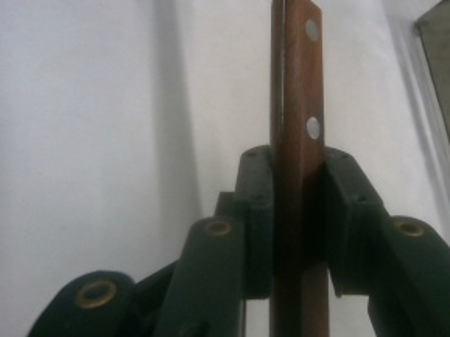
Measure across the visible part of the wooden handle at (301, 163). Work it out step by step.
True size ≈ 1.2 cm
Endpoints: (273, 163), (323, 163)
Size in the image = 323 - 273 = 50 px
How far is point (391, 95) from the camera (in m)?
0.202
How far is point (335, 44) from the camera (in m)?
0.193
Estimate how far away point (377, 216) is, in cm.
6.3
